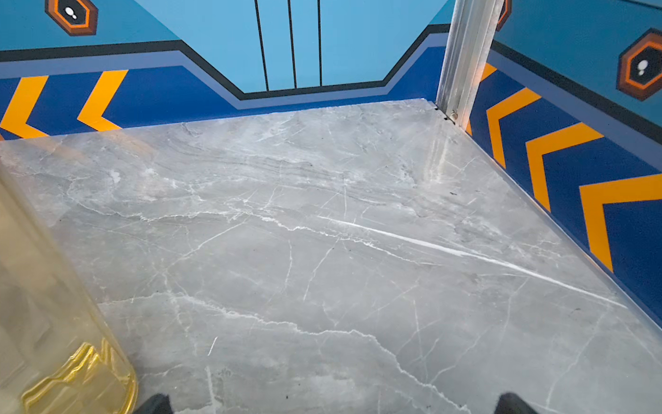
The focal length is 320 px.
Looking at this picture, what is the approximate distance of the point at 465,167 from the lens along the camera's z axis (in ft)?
1.099

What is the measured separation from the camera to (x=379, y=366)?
0.603 feet

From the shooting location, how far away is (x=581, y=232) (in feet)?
1.042

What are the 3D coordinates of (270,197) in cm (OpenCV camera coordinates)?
(-5.6, -0.8, 29.9)

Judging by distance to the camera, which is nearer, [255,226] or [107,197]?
[255,226]

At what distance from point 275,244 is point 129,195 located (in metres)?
0.155

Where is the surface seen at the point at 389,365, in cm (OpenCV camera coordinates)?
(3.5, 8.9, 18.4)

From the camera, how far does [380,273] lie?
0.234 metres

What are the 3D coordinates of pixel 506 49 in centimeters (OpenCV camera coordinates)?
(21.3, -17.7, 39.1)

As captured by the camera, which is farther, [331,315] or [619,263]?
[619,263]

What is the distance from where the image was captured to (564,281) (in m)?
0.227

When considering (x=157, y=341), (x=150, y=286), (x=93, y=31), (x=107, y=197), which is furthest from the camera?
(x=93, y=31)

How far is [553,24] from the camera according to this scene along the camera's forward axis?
0.327 metres

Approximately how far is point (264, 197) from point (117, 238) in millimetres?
122

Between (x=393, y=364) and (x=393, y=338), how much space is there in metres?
0.016

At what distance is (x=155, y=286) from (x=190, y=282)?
24mm

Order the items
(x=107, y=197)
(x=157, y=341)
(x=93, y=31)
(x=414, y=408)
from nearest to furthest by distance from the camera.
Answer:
(x=414, y=408), (x=157, y=341), (x=107, y=197), (x=93, y=31)

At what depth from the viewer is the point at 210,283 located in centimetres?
22.8

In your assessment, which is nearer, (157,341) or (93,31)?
(157,341)

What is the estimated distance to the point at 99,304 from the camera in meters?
0.216

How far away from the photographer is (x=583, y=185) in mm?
310

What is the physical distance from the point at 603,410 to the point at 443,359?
0.086m

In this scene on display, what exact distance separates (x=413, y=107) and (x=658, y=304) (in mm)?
317
